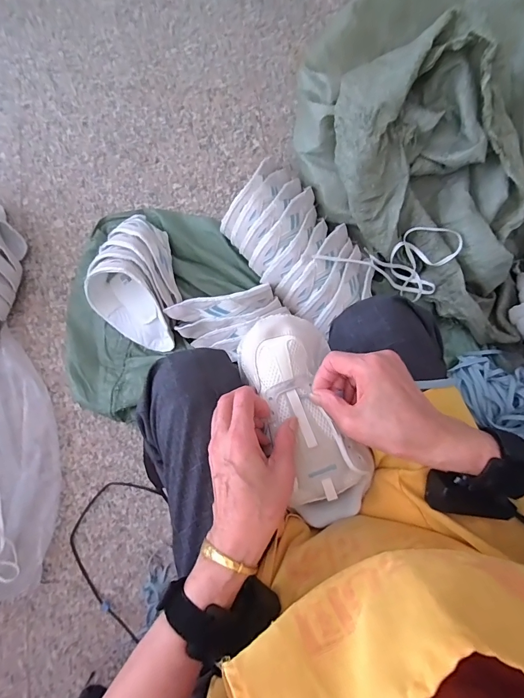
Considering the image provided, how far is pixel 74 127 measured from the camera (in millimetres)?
947

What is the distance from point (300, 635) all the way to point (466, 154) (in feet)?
2.535

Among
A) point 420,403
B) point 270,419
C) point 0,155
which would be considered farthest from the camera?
point 0,155

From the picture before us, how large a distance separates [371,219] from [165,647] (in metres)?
0.740

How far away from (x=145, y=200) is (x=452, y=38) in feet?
2.240

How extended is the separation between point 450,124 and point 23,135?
3.279 feet

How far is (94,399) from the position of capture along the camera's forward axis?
0.771 m

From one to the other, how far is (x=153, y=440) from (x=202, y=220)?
1.999 feet

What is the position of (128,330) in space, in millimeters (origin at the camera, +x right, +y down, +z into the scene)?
(-294, -41, 819)

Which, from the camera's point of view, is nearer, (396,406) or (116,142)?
(396,406)

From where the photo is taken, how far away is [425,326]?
0.428m

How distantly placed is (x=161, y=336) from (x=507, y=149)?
0.765 m

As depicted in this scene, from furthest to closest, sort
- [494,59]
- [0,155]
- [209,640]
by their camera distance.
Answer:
[0,155], [494,59], [209,640]

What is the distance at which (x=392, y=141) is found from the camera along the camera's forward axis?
70.8 centimetres

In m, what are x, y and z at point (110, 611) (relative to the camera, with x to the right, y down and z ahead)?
(-0.297, 0.514, 0.724)

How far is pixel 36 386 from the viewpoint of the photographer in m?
0.787

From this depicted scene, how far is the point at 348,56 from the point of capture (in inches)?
30.24

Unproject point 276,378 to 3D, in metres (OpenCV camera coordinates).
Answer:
(0.015, 0.030, 0.384)

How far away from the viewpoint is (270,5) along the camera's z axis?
101.6 cm

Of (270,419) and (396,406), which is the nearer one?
(396,406)

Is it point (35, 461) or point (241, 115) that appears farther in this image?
point (241, 115)

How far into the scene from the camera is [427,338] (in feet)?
1.392

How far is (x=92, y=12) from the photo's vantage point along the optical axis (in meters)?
1.014
